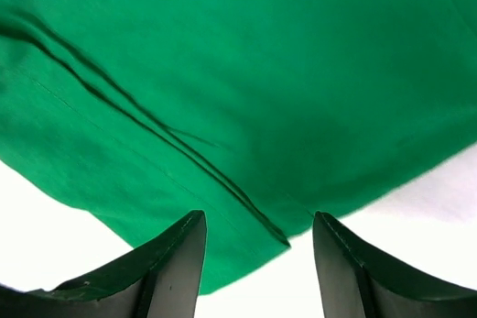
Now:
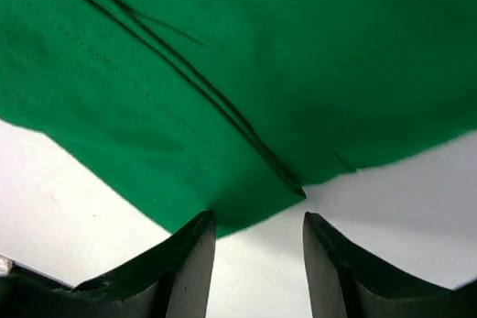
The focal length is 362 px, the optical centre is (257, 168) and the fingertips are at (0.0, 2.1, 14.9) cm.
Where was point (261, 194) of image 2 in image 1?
[256, 247]
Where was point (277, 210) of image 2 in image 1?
[269, 258]
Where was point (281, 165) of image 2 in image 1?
[271, 223]
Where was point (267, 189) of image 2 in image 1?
[260, 240]
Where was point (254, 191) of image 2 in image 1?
[251, 245]
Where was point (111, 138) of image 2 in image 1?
[143, 213]
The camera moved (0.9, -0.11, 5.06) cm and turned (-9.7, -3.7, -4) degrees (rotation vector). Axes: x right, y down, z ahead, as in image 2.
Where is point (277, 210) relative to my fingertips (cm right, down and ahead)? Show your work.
Same point in image 1: (269, 258)
Lens distortion: small
Corrected for the turn = (269, 258) rotated by (9.7, 3.7, 4) degrees = (288, 197)
Shift in y = 197 − 210 = -13 px
Pixels from centre = 197 − 168 = 29 px
Depth = (focal length × move down − pixels from centre × move ahead) / shift = (362 × (-0.11) − 29 × 5.06) / (-13) = (-39.82 − 146.74) / (-13) = -186.56 / (-13) = 14.4 cm
Right of the camera = (x − centre x) × depth / focal length = (277 − 257) × 14.4 / 362 = 0.8 cm
Down from the camera = (y − centre y) × depth / focal length = (210 − 168) × 14.4 / 362 = 1.7 cm
Offset = (right, down, depth) − fingertips = (0.8, 1.7, 14.4) − (0.0, 2.1, 14.9) = (0.8, -0.4, -0.5) cm
If I closed now, would that point be between the fingertips? yes
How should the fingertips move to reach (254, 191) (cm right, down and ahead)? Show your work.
Same point in image 1: (251, 245)
Lens distortion: small
Corrected for the turn = (251, 245) rotated by (9.7, 3.7, 4) degrees = (271, 183)
Shift in x = 271 − 254 = 17 px
Pixels from centre = 271 − 257 = 14 px
Depth = (focal length × move right − pixels from centre × move ahead) / shift = (362 × 0.9 − 14 × 5.06) / 17 = (325.8 − 70.84) / 17 = 254.96 / 17 = 15.0 cm
Right of the camera = (x − centre x) × depth / focal length = (254 − 257) × 15.0 / 362 = -0.1 cm
Down from the camera = (y − centre y) × depth / focal length = (191 − 168) × 15.0 / 362 = 1.0 cm
Offset = (right, down, depth) − fingertips = (-0.1, 1.0, 15.0) − (0.0, 2.1, 14.9) = (-0.1, -1.1, 0.1) cm
If I closed now, would that point be between the fingertips? maybe
